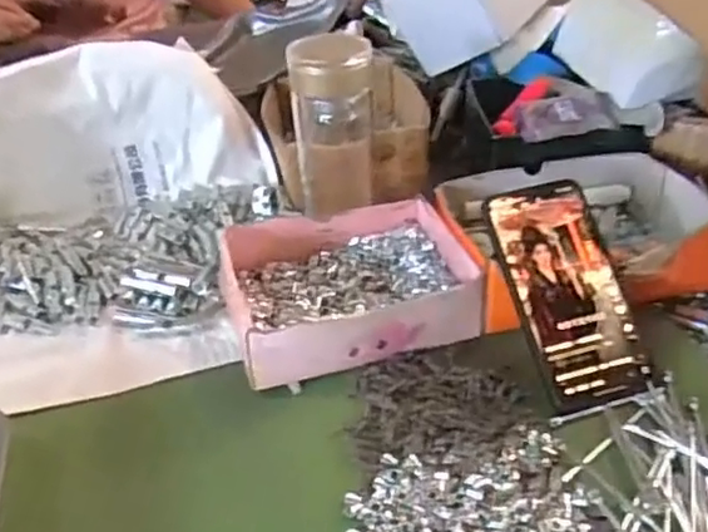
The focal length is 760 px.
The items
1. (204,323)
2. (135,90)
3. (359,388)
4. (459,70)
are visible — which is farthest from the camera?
(459,70)

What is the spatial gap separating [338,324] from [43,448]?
0.669ft

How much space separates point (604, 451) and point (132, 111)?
0.536m

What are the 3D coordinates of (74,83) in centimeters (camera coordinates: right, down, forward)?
(-26.5, -17.3, 72.1)

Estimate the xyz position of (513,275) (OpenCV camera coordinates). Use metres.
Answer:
(0.110, 0.006, 0.519)

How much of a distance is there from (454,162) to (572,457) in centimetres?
43.1

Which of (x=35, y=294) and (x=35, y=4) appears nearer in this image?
(x=35, y=294)

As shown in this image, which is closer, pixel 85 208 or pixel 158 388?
pixel 158 388

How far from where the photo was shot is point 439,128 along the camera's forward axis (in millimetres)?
797

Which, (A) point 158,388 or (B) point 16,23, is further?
(B) point 16,23

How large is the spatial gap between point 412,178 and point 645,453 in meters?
0.331

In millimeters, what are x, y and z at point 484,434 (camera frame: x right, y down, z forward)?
(82, 105, 473)

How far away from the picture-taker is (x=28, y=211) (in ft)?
2.483

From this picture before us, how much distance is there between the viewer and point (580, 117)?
2.094ft

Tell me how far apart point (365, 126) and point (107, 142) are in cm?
29.1

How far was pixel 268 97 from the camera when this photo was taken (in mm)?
761

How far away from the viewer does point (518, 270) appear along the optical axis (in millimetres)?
520

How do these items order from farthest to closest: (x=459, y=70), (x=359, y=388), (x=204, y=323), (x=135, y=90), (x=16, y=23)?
1. (x=16, y=23)
2. (x=459, y=70)
3. (x=135, y=90)
4. (x=204, y=323)
5. (x=359, y=388)

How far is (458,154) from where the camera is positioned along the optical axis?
0.816 metres

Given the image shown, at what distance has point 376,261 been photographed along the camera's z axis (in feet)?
2.022

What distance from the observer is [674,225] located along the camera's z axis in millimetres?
617

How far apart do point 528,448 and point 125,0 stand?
1191 millimetres

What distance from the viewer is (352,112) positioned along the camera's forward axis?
59.6 centimetres
